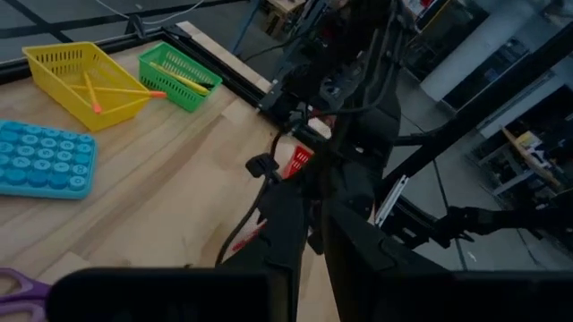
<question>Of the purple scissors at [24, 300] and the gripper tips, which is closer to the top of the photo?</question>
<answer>the gripper tips</answer>
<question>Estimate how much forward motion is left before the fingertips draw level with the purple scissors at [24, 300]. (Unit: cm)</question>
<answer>12.7</answer>
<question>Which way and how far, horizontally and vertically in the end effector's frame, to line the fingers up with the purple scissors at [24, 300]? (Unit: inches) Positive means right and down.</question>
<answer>[-10.9, 6.8]</answer>
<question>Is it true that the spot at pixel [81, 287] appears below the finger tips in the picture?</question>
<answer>yes</answer>
